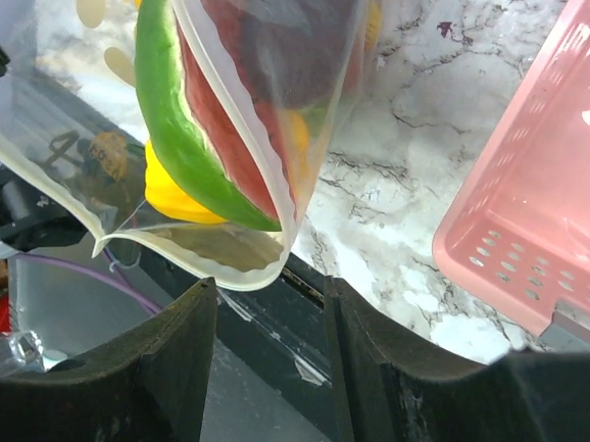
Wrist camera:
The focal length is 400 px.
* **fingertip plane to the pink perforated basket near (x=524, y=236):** 0.08 metres
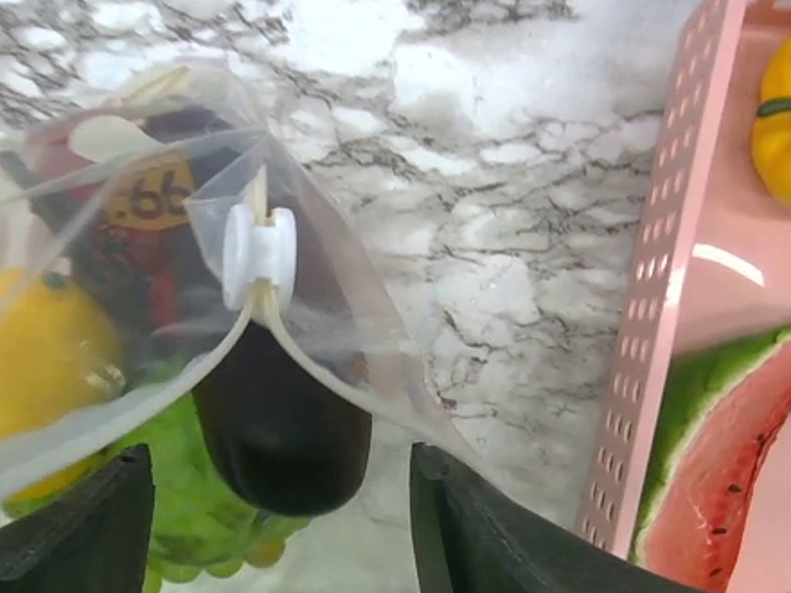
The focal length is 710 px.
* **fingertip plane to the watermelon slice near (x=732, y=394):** 0.08 metres
